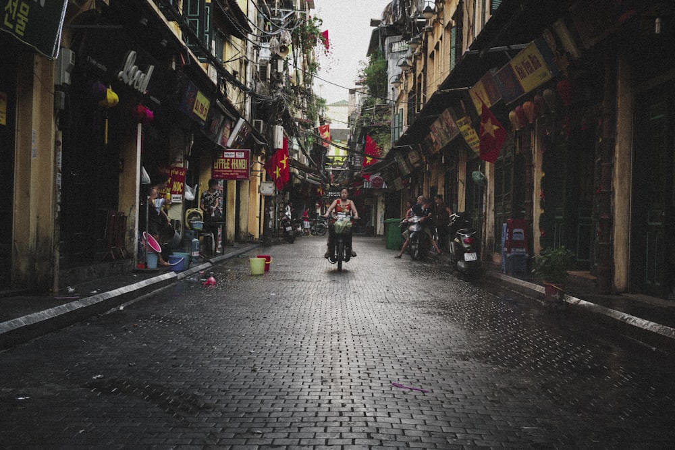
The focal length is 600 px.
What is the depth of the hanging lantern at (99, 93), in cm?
950.0
